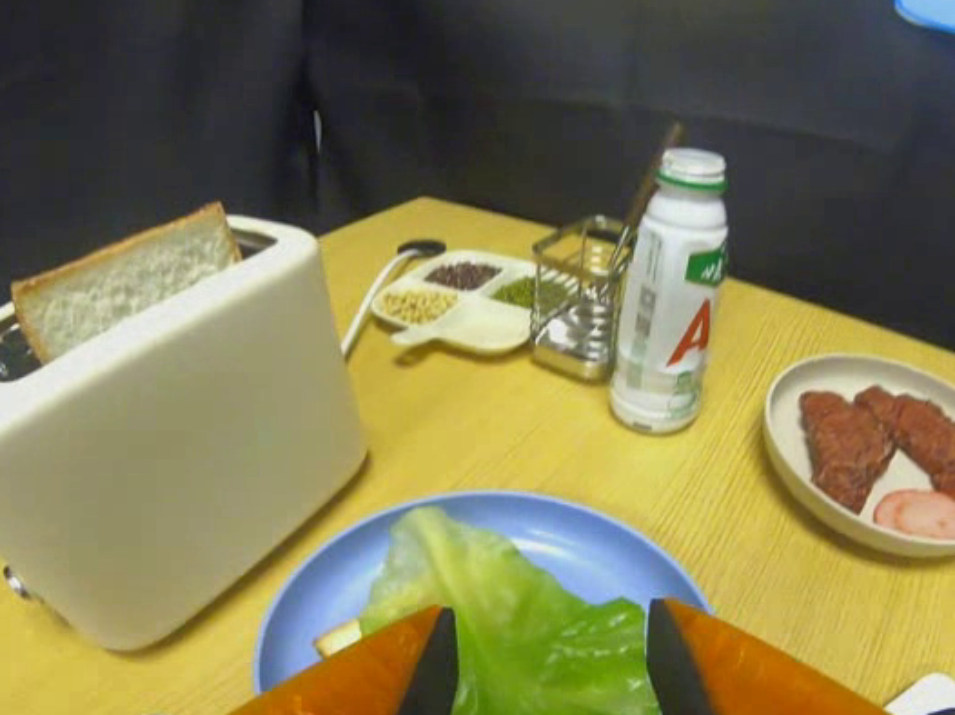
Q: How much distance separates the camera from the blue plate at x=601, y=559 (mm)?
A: 271 millimeters
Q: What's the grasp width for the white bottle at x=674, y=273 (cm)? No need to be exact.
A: 5 centimeters
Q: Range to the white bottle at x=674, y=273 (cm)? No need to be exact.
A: 32 centimeters
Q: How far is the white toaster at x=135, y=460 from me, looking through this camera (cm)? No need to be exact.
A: 18 centimeters
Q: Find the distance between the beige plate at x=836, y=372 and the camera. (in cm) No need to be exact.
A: 42 centimeters
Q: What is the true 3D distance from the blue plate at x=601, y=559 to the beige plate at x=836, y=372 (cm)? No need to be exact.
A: 27 centimeters
